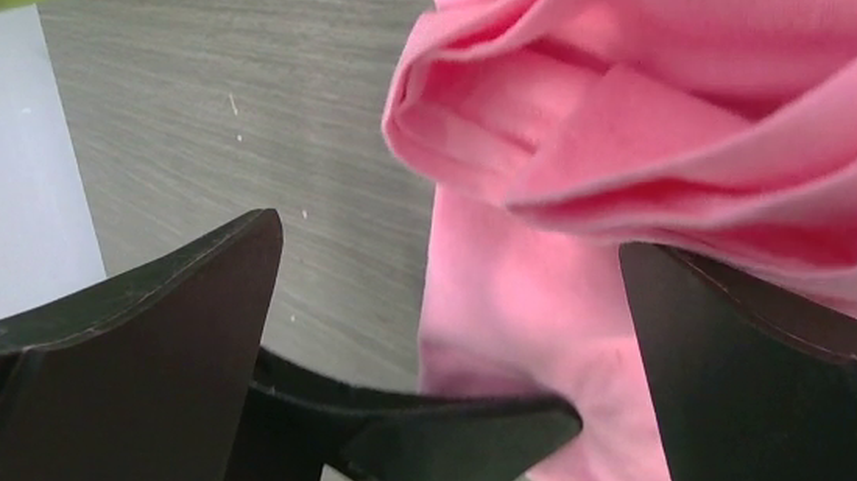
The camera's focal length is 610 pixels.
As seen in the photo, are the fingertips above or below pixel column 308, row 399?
above
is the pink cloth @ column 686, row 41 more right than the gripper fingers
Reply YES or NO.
YES
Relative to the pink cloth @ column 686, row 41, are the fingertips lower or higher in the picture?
lower
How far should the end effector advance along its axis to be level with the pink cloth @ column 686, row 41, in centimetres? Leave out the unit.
1.6
